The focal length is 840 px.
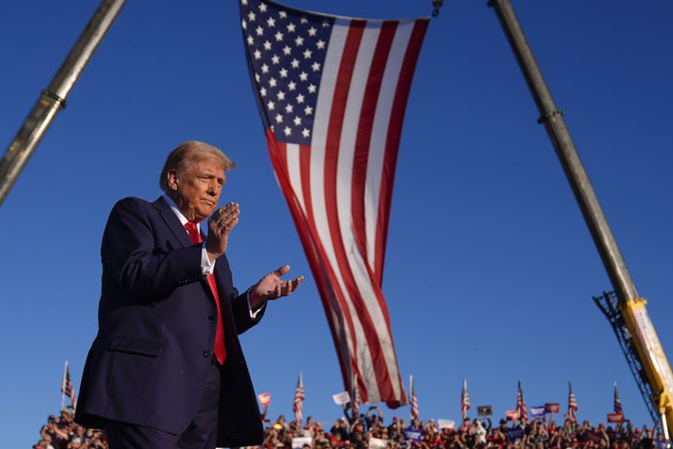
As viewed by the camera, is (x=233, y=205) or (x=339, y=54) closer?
(x=233, y=205)

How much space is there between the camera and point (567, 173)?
23.4 m

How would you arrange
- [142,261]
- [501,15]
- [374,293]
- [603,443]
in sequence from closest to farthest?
1. [142,261]
2. [374,293]
3. [603,443]
4. [501,15]

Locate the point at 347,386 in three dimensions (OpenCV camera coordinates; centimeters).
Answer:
(22, 328, 1688)

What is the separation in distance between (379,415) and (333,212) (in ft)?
19.1

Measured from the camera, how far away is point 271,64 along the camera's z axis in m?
18.3

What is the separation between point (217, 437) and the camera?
11.0 feet

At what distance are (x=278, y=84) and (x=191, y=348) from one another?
15.6 m

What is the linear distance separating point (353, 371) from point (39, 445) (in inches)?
265

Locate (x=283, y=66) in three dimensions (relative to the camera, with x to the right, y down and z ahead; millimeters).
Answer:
(-1150, -3439, 18239)

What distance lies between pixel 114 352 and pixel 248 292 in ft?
2.35

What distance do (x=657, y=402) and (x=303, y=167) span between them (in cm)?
1184

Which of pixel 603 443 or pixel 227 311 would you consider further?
pixel 603 443

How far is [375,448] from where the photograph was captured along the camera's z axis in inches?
708

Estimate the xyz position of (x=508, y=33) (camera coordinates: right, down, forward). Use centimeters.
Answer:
(498, -554, 2440)

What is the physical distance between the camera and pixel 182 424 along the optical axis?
3.01 m

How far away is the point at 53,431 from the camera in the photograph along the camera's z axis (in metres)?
18.4

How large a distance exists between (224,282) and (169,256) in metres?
0.62

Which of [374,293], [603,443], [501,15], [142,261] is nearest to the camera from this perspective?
[142,261]

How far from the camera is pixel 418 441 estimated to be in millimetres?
20067

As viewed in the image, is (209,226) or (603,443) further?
(603,443)

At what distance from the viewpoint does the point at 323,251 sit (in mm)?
16948

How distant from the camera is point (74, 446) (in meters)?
16.8
